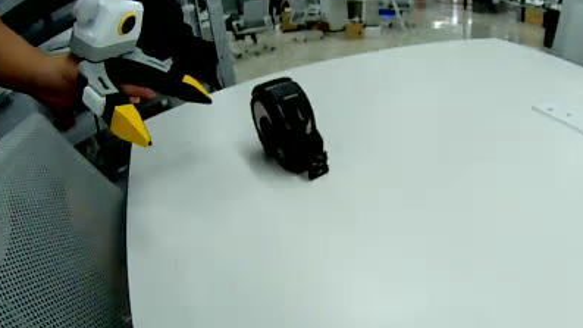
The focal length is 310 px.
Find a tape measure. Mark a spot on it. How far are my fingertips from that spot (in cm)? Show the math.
Where the fingertips would meet: pixel (346, 326), depth ~ 12.5 cm
Tape measure: pixel (281, 109), depth ~ 29.6 cm
Forward = object depth - fingertip depth = 29.6 - 12.5 = 17.1 cm
Right of the fingertips ~ -5.9 cm
Down from the fingertips ~ -13.5 cm
Total distance = sqrt(forward**2 + right**2 + down**2) = sqrt(17.1**2 + (-5.9)**2 + (-13.5)**2) = 22.6 cm
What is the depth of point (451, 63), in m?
0.606
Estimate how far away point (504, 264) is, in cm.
19.1
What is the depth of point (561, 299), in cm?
15.7
